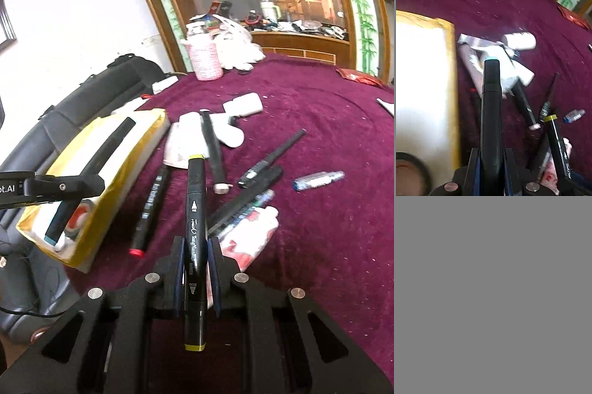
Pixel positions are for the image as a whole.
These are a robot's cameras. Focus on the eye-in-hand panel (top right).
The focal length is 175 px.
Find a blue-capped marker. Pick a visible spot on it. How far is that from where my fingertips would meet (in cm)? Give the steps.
Where the fingertips would meet: pixel (491, 152), depth: about 13.1 cm
Blue-capped marker: pixel (491, 120), depth: about 12.8 cm
Forward = object depth - fingertip depth = 12.8 - 13.1 = -0.3 cm
Right of the fingertips: about 0.0 cm
Down from the fingertips: about -2.5 cm
Total distance = sqrt(forward^2 + right^2 + down^2) = sqrt((-0.3)^2 + 0.0^2 + (-2.5)^2) = 2.5 cm
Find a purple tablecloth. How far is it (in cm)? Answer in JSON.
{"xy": [578, 74], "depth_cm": 39.7}
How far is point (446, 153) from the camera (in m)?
0.18
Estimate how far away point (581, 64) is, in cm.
44.1
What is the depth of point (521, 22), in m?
0.41
